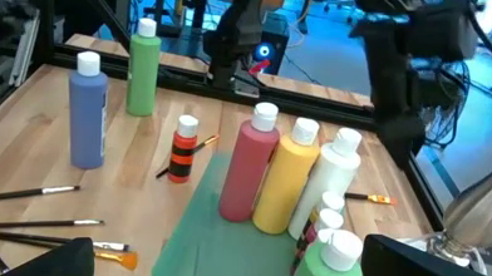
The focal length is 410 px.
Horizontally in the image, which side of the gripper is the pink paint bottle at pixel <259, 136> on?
right

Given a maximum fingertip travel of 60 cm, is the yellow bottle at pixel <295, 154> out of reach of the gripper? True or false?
false

